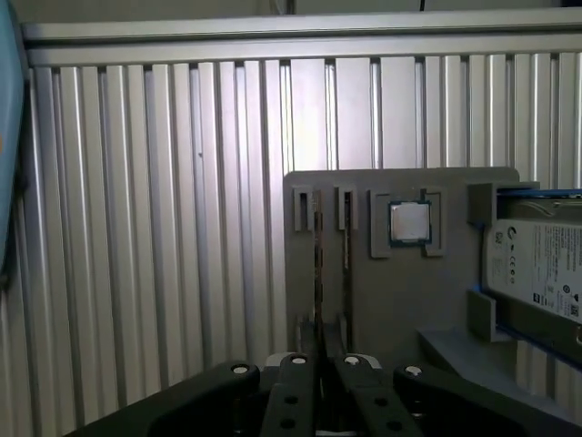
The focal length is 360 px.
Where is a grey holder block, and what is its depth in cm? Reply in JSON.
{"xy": [482, 323], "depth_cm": 29.3}
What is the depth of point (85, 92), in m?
0.308
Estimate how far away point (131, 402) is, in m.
0.323
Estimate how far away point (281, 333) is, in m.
0.321
